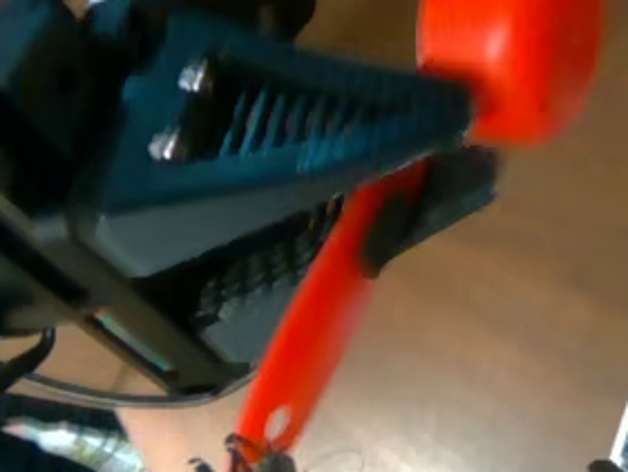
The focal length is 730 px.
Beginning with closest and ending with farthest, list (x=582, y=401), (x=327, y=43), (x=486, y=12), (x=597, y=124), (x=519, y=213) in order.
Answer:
(x=486, y=12)
(x=582, y=401)
(x=597, y=124)
(x=519, y=213)
(x=327, y=43)

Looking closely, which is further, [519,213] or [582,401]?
[519,213]

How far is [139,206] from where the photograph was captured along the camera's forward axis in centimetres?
15.0

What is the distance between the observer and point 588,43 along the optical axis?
16.2 cm

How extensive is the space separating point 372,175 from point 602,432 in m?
0.308

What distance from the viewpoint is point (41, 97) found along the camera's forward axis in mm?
165

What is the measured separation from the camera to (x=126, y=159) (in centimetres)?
15.8

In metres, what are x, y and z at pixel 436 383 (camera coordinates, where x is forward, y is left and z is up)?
(0.513, -0.089, -0.106)

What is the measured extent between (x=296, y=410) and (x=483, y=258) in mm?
384

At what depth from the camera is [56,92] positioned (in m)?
0.168

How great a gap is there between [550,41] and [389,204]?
51mm

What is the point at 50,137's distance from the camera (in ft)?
0.538

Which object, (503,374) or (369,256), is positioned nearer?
(369,256)

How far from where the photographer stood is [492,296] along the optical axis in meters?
0.492

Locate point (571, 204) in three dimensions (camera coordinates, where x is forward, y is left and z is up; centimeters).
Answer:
(45.7, -16.9, 2.0)

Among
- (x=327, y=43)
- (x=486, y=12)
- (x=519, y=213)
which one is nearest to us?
(x=486, y=12)

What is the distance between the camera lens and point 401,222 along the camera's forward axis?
167 millimetres

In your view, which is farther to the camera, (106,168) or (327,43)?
(327,43)

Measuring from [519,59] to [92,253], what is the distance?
98 mm

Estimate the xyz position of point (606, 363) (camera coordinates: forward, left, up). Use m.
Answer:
(0.399, -0.169, -0.074)

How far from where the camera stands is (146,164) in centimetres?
15.7

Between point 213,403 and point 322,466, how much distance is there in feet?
0.699

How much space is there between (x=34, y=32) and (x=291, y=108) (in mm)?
56
